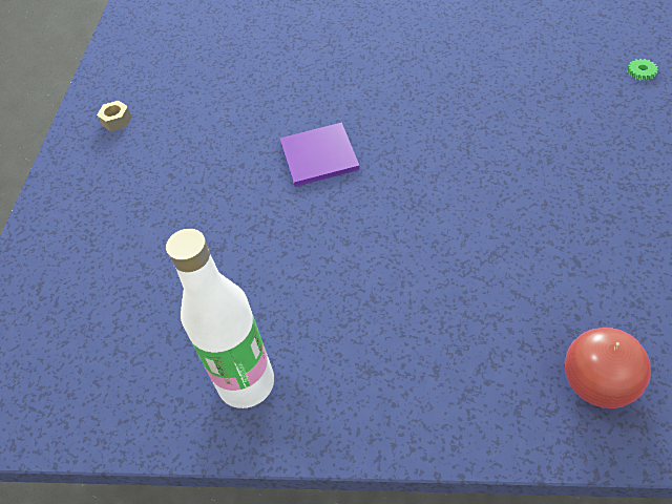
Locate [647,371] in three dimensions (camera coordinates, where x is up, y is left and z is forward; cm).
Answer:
(-10.8, -28.1, 61.1)

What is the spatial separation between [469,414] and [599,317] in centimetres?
17.8

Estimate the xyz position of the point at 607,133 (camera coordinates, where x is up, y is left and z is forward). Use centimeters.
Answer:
(15.2, -35.0, 87.3)

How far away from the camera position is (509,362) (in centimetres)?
68.8

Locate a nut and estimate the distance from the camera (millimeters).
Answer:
[114,116], 960 millimeters

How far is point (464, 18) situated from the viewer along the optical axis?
1.06 m

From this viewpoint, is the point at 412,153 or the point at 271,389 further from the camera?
the point at 412,153

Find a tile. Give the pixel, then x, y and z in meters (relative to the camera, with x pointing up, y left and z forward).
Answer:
[319,154], at (0.127, 0.021, 0.888)

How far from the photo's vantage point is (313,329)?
73.6cm

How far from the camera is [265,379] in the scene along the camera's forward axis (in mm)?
672

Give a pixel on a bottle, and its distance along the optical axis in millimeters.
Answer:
[219,323], 572 millimeters

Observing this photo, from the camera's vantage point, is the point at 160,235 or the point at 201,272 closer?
the point at 201,272

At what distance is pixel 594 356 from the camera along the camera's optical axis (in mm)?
612

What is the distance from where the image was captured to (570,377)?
0.63 m

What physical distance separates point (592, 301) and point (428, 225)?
203 millimetres

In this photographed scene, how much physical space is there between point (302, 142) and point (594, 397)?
49.0 centimetres

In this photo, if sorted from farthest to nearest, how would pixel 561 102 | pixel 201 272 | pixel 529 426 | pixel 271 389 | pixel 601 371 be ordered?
pixel 561 102 → pixel 271 389 → pixel 529 426 → pixel 601 371 → pixel 201 272

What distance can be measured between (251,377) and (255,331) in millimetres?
53

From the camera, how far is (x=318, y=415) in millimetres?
674

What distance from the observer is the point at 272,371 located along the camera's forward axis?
2.291 ft

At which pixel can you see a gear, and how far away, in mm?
(643, 65), 939 mm
